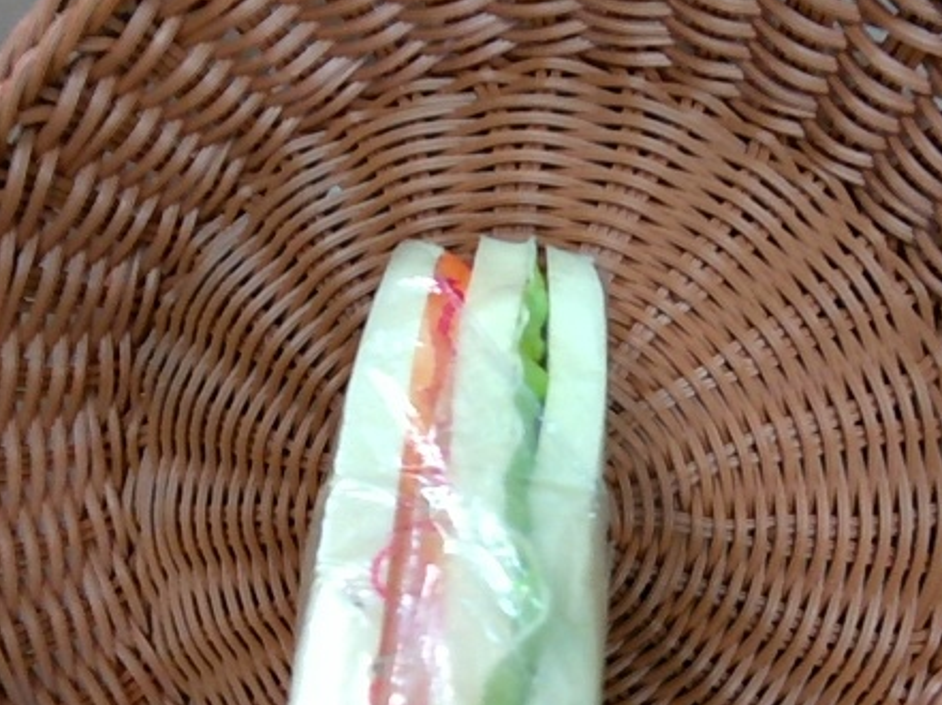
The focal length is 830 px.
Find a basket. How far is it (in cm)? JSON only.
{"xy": [878, 466], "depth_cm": 19.7}
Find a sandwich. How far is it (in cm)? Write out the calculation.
Location: (453, 637)
Edges: (309, 587), (603, 628)
Span in pixels = sqrt((603 - 309)**2 + (628 - 587)**2) = 297 px
Actual span ~ 4.9 cm
Depth = focal length * actual span / span in pixels = 830 * 4.9 / 297 = 13.7 cm
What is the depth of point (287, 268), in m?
0.21
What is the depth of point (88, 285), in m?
0.20
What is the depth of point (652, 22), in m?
0.18
